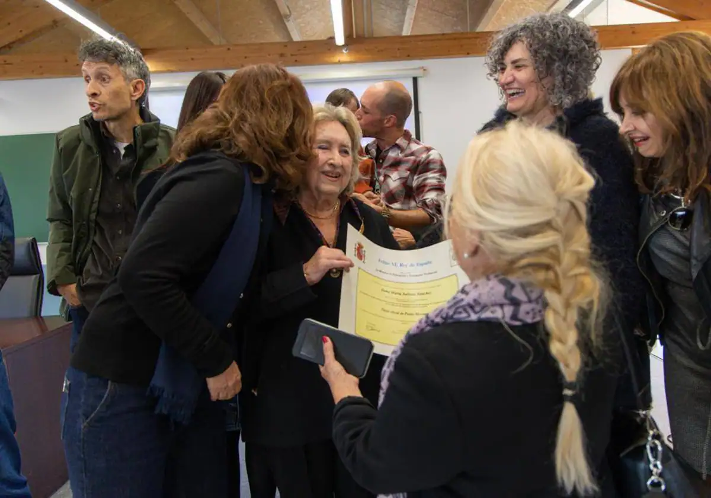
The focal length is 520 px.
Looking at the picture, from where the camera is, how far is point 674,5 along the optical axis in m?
6.14

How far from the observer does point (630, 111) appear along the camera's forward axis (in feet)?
3.89

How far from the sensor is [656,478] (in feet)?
3.18

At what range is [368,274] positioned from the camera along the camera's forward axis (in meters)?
1.32

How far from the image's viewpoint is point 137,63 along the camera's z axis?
1969 millimetres

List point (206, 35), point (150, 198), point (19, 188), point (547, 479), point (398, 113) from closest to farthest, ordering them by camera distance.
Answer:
point (547, 479) → point (150, 198) → point (398, 113) → point (19, 188) → point (206, 35)

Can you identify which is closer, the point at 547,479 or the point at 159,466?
the point at 547,479

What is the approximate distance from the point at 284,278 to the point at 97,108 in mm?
1126

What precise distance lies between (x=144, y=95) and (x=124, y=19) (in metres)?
5.30

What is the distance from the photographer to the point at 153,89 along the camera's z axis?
6066 mm

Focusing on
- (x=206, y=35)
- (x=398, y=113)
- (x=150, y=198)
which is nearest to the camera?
(x=150, y=198)

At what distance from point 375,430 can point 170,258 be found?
21.6 inches

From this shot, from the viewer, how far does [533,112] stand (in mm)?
1465

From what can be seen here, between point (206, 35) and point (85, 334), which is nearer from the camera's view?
point (85, 334)

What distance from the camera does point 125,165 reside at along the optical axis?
187cm

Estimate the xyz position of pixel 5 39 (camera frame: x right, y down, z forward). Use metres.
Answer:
(-4.19, -2.51, 6.18)

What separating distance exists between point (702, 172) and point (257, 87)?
991 mm

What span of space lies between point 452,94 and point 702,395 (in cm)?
550

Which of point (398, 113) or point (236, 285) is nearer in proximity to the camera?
point (236, 285)

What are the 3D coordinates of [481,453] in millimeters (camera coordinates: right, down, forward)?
(185, 300, 758)

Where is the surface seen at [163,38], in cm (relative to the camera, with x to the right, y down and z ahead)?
(-263, -288, 706)

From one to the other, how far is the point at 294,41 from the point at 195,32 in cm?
210

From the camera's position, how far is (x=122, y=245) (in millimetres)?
1835
